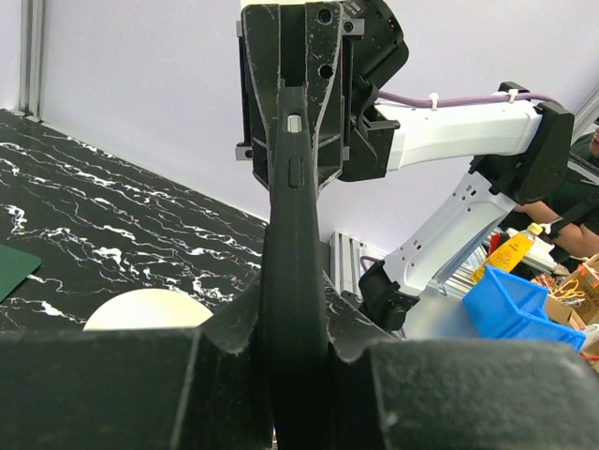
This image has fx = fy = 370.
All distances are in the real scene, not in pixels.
how far apart the spot at pixel (229, 86) and the spot at pixel (163, 269) -> 39.2 cm or so.
the spot at pixel (192, 127) further than 170 cm from cam
Answer yes or no. -> No.
Which is at a greater distance from the camera, the spot at pixel (399, 43) or the spot at pixel (163, 269)? -> The spot at pixel (163, 269) lies farther out.
Can you tell me which is farther away, the spot at pixel (501, 123) or the spot at pixel (131, 70)? -> That's the spot at pixel (131, 70).
Tell me how far into the scene the spot at pixel (555, 331) sits, measured from the camera. -> Somewhere near 78.4 cm.
